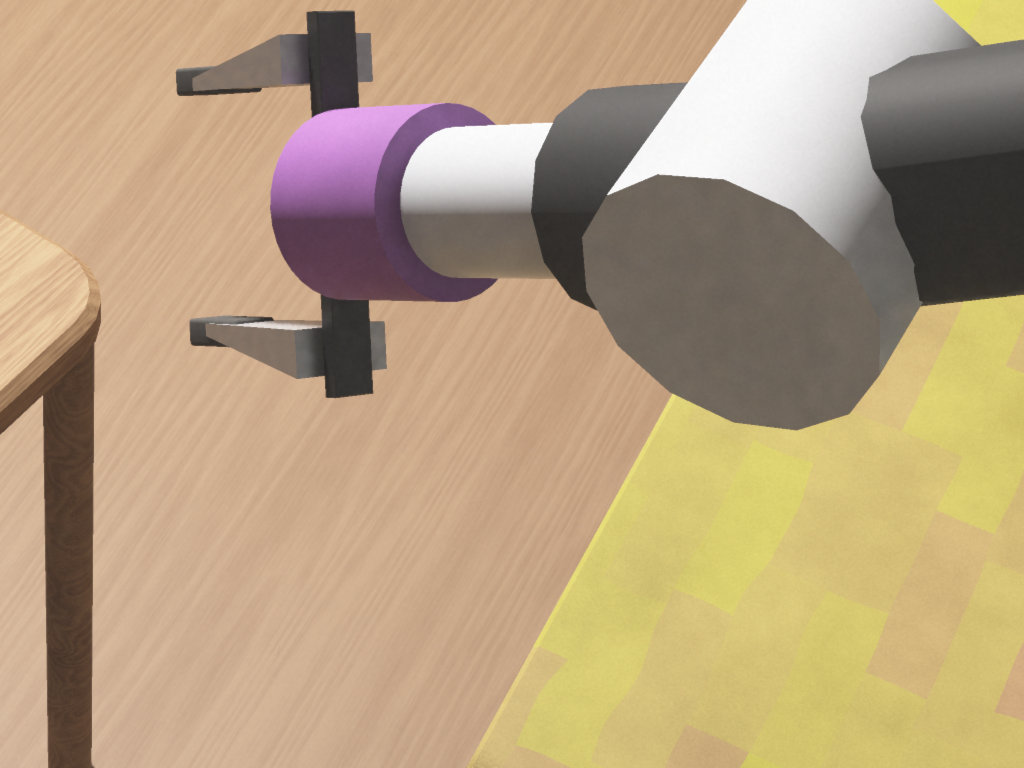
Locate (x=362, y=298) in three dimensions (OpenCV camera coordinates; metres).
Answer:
(-0.046, -0.026, 0.904)

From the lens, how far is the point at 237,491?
206.6 cm

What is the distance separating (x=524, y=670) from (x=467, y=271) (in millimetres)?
190

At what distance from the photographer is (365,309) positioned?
3.034 ft

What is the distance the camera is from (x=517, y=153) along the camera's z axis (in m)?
0.831

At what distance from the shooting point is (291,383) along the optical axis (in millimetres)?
2135

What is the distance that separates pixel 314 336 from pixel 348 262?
0.151ft

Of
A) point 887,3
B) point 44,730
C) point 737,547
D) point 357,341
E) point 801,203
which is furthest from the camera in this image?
point 44,730

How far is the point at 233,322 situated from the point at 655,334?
22.5 cm

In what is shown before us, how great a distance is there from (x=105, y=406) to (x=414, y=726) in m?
0.342

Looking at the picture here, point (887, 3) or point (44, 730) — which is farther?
point (44, 730)

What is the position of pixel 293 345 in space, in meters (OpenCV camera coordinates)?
(-0.068, -0.012, 0.915)

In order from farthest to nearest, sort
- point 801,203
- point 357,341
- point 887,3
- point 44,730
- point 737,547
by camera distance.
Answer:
point 44,730
point 737,547
point 357,341
point 887,3
point 801,203

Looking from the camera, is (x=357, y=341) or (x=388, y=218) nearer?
(x=388, y=218)

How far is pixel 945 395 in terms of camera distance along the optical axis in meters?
1.101

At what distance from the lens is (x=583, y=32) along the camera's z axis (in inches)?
94.88

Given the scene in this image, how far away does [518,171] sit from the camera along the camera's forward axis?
82.7 cm

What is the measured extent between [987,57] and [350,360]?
261 mm

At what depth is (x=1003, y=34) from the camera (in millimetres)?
1234

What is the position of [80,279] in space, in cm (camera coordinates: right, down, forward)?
(-23.0, -5.6, 156.6)

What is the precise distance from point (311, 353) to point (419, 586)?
1.123m

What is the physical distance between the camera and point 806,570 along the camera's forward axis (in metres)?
1.040

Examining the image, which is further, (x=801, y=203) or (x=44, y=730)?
(x=44, y=730)
